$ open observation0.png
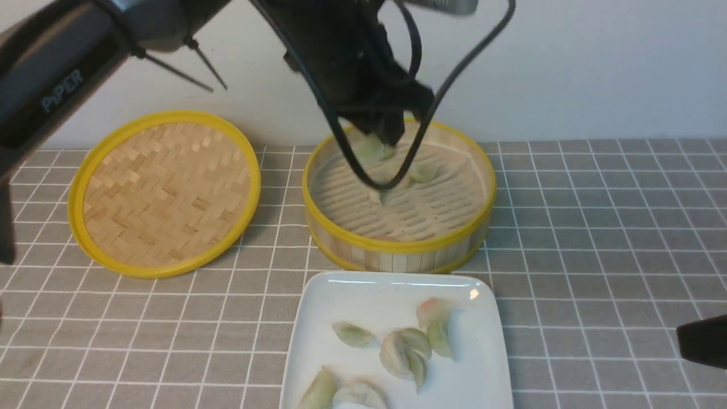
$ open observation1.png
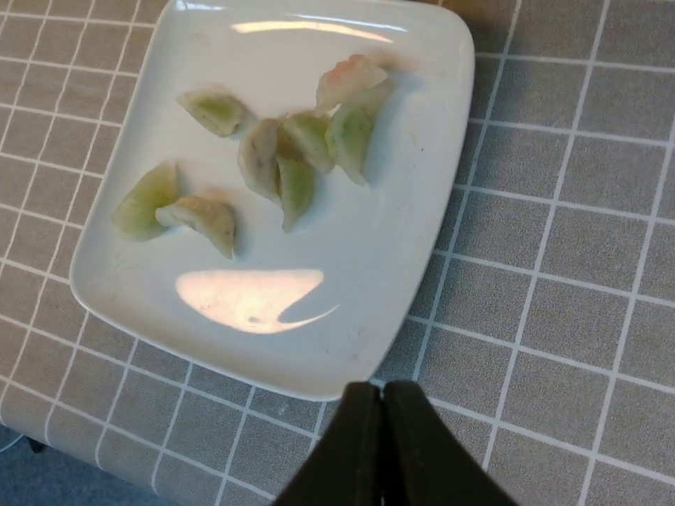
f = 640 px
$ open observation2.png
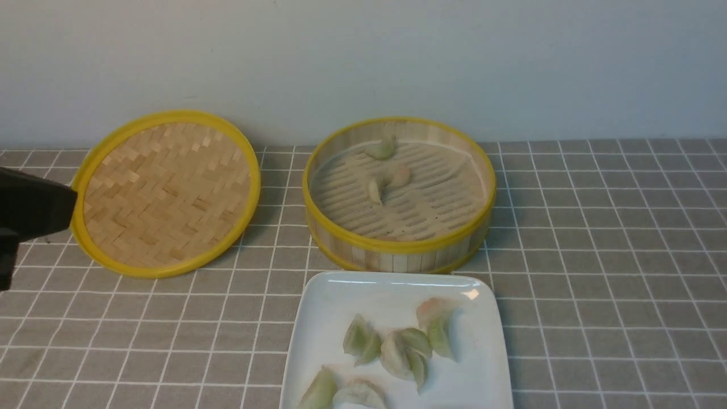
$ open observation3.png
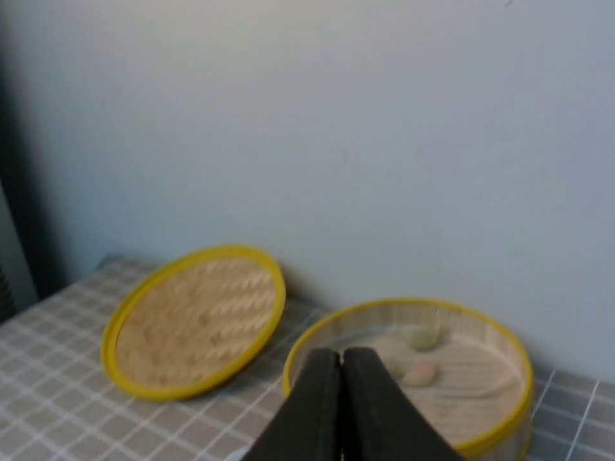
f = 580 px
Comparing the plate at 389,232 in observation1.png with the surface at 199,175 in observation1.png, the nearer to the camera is the plate at 389,232 in observation1.png.
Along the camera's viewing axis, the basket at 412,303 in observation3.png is 72.8cm out.
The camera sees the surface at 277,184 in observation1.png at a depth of 38.5cm.
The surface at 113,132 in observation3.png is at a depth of 99.7cm.
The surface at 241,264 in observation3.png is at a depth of 91.6cm.
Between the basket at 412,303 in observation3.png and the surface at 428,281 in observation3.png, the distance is 3.7cm.
